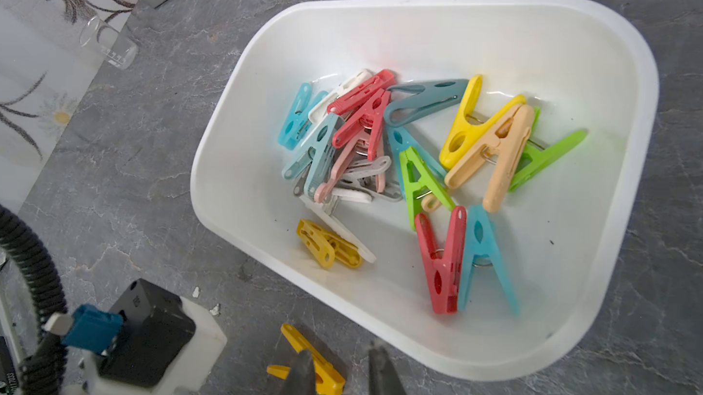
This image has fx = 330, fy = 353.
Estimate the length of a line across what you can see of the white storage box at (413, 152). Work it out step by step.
Physical span ≈ 24.4 cm
Opposite edges: (224, 89), (626, 223)
Span in pixels = √((626 − 224)² + (223 − 89)²) = 424 px
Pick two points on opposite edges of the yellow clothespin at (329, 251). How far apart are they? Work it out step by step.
Physical span ≈ 5.0 cm
Opposite edges: (296, 233), (358, 267)
Span in pixels = √((358 − 296)² + (267 − 233)²) = 71 px
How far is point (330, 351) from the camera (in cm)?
21.8
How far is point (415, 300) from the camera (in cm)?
19.6
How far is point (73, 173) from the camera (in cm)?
49.5
